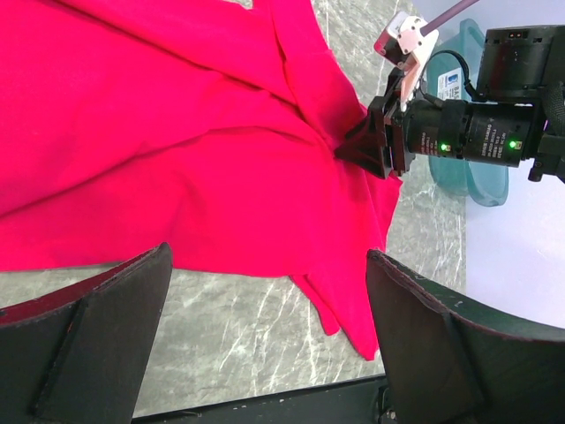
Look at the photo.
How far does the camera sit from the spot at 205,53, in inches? 13.2 in
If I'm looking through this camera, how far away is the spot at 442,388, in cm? 7.7 cm
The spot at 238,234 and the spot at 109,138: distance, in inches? 5.9 in
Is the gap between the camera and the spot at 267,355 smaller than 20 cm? no
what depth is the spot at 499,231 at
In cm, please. 77.6 cm
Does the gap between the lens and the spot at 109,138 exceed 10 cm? yes
